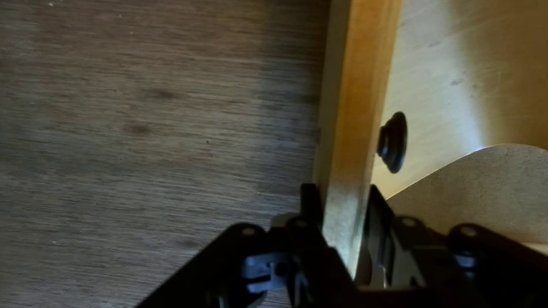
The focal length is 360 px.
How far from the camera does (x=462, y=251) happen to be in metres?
0.12

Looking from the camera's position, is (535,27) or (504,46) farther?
(504,46)

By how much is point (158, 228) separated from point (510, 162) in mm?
876

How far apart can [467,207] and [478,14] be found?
0.65 meters

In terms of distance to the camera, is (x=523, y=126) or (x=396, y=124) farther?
(x=523, y=126)

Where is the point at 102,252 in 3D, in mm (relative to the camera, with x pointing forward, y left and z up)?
(261, 126, -72)

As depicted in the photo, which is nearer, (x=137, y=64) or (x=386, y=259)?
(x=386, y=259)

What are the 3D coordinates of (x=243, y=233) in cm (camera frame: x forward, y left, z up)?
(11.9, 1.0, -2.6)

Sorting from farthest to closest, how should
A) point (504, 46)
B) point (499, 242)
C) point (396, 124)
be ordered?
point (504, 46), point (396, 124), point (499, 242)

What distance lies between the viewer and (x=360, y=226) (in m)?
0.15

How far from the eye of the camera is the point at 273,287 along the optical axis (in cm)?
12.2

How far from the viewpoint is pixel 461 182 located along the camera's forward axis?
0.87 m

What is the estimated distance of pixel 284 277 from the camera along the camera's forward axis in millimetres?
122

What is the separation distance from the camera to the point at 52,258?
0.875 feet

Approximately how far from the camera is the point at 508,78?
1.216 ft

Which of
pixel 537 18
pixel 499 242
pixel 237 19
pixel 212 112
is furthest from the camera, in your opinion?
pixel 537 18

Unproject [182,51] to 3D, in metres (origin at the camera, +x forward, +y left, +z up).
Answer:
(0.201, 0.051, 0.057)

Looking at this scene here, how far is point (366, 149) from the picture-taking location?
0.459 ft

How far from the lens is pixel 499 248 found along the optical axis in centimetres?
11.0

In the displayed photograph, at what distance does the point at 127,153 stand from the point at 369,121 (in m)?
0.16

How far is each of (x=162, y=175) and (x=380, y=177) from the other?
1.002 ft

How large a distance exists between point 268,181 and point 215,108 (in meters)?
0.06
